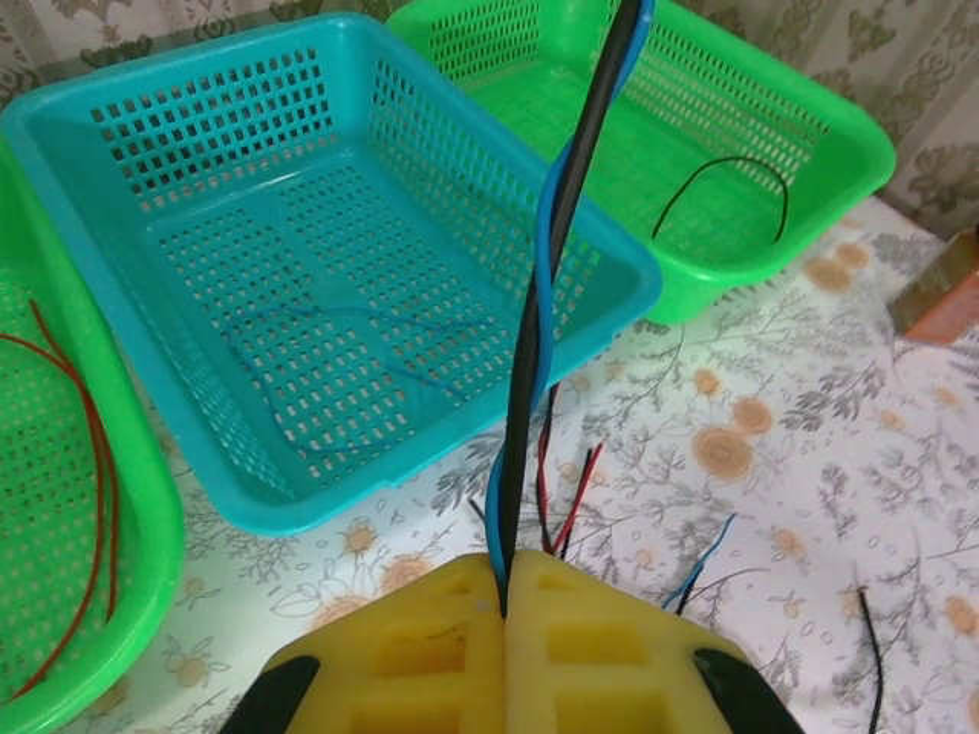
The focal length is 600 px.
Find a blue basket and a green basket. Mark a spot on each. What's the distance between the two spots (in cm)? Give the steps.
Blue basket: at (294, 220), depth ≈ 47.3 cm
Green basket: at (705, 98), depth ≈ 54.5 cm
Difference across the image ≈ 37.8 cm
Depth difference = 54.5 - 47.3 = 7.2 cm
Total distance = √(difference across the image² + depth difference²) = √(37.8² + 7.2²) = 38.5 cm
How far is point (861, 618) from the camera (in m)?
0.346
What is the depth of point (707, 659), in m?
0.062
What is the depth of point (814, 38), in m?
0.601
